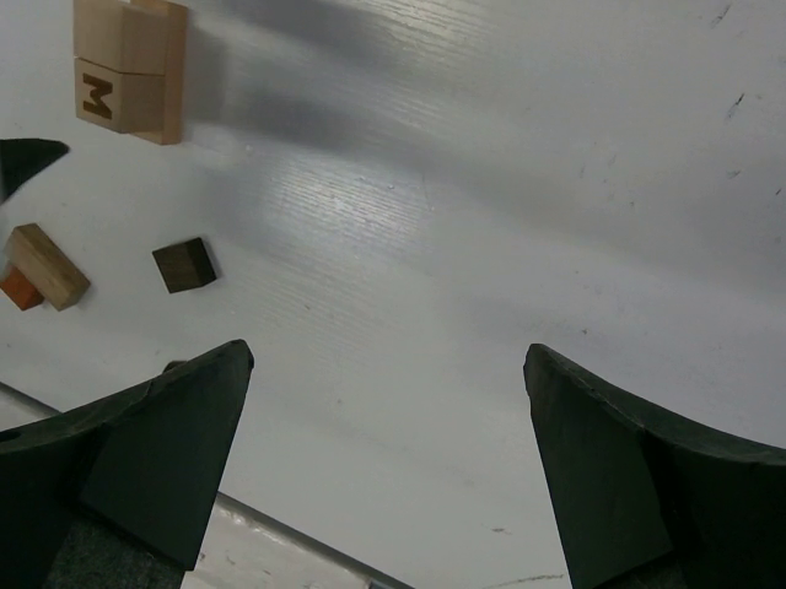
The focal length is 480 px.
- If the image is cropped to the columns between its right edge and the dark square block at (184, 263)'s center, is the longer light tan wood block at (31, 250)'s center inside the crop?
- no
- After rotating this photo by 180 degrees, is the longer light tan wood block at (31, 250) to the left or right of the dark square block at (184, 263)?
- right
